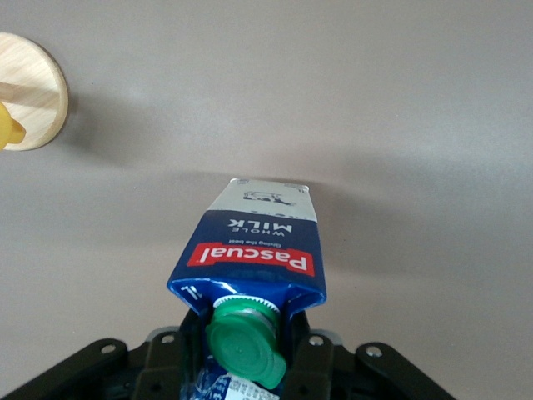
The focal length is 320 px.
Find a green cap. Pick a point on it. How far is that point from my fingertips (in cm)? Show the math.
Where the fingertips would meet: pixel (248, 325), depth ≈ 16.4 cm
Green cap: pixel (241, 329), depth ≈ 12.3 cm
Ahead = object depth - fingertip depth = 12.3 - 16.4 = -4.1 cm
Right of the fingertips ≈ 0.0 cm
Down from the fingertips ≈ -1.4 cm
Straight-line distance = √(ahead² + right² + down²) = √((-4.1)² + 0.0² + (-1.4)²) = 4.3 cm
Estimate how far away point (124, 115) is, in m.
0.38
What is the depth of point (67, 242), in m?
0.41
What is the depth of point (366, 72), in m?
0.37
